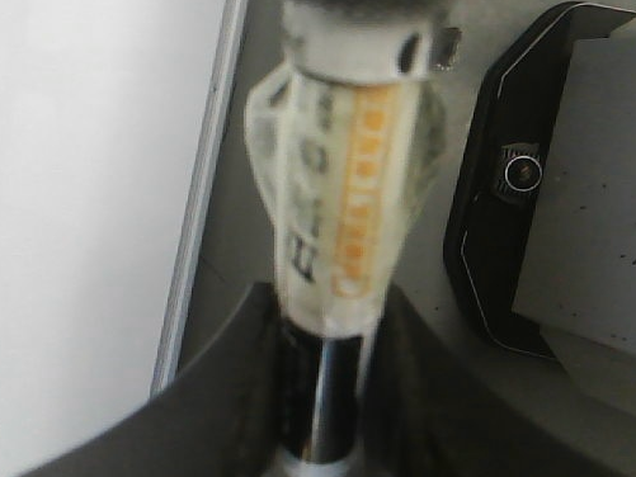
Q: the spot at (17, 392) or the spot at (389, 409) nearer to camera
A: the spot at (389, 409)
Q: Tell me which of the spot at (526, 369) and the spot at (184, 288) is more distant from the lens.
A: the spot at (526, 369)
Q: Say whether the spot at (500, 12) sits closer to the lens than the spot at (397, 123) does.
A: no
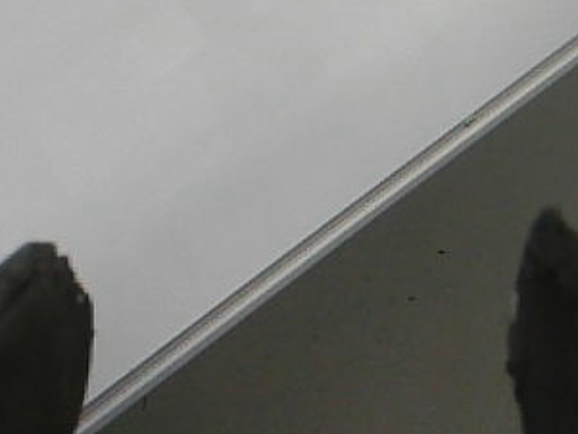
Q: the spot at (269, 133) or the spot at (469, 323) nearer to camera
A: the spot at (269, 133)
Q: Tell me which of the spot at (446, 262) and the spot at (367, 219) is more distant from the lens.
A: the spot at (446, 262)
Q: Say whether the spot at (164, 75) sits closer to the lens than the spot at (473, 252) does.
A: yes
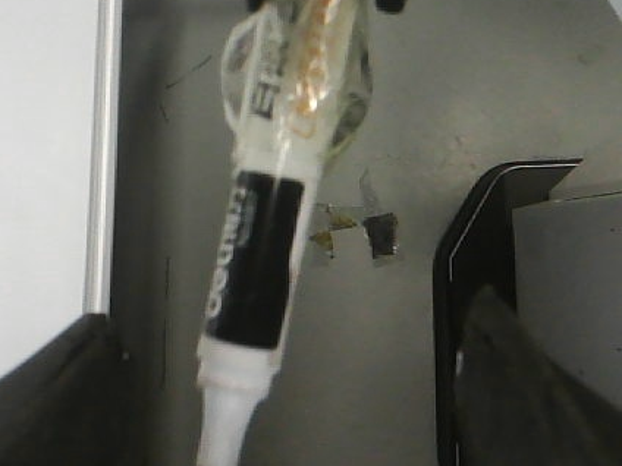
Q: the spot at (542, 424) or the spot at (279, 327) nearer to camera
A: the spot at (542, 424)
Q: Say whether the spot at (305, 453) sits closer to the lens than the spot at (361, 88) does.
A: no
